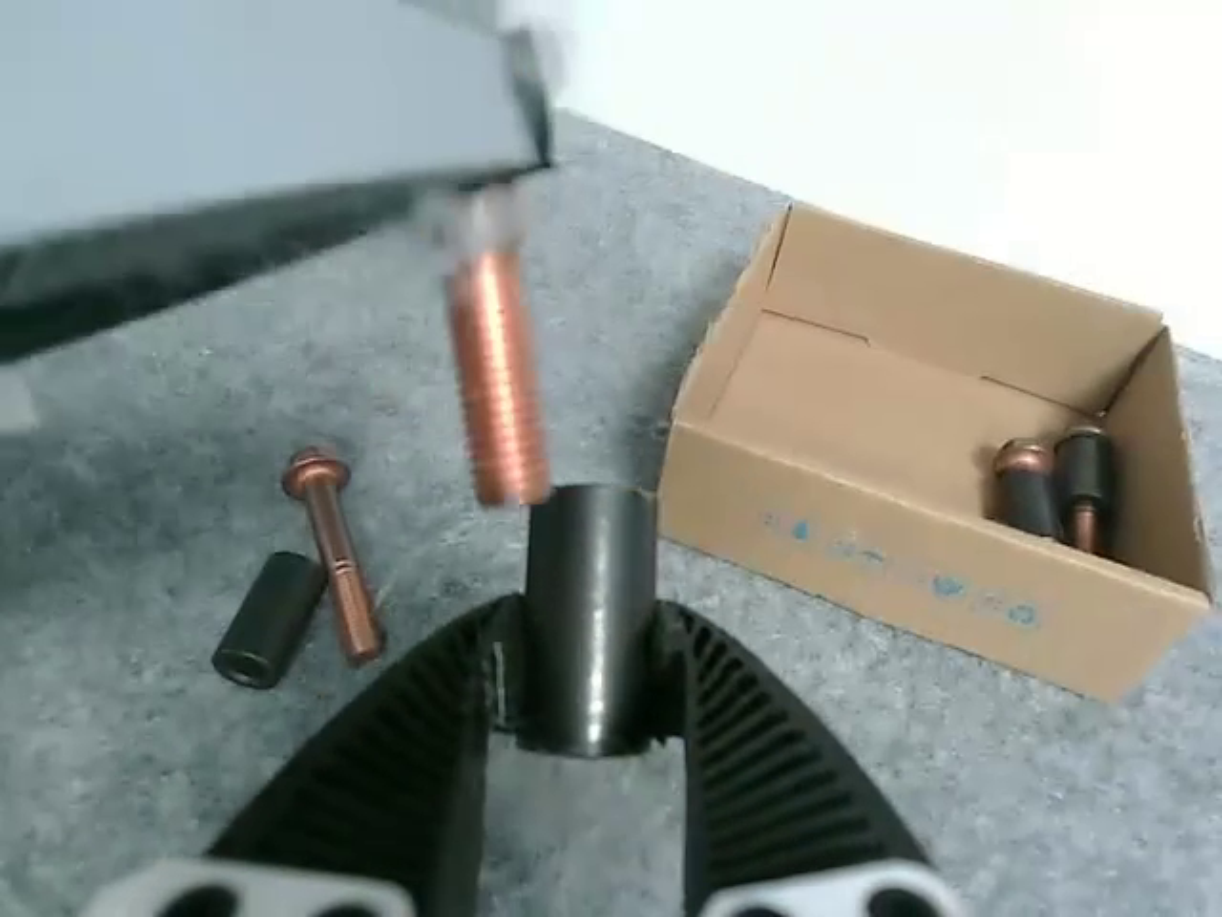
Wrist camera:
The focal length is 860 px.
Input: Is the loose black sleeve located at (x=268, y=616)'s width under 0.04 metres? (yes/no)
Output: yes
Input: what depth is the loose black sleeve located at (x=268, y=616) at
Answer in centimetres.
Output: ~23.0 centimetres
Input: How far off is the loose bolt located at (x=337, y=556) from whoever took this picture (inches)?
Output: ~9.9 inches
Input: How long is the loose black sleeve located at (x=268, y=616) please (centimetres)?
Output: ~3.8 centimetres
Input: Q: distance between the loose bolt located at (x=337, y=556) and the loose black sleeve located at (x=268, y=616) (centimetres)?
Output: ~2.7 centimetres
